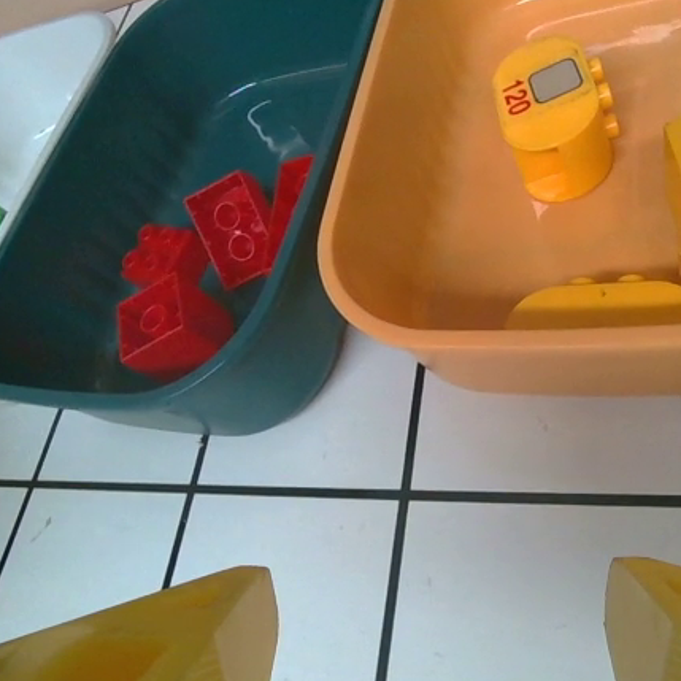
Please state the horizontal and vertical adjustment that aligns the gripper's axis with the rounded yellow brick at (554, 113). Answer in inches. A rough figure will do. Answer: Right: 2 in and up: 2 in
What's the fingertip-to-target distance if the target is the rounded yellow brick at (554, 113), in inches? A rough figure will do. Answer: Roughly 8 in
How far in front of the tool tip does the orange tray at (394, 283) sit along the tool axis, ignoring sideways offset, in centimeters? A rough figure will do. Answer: Roughly 16 cm
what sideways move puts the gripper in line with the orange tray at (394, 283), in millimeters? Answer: Left: 14 mm
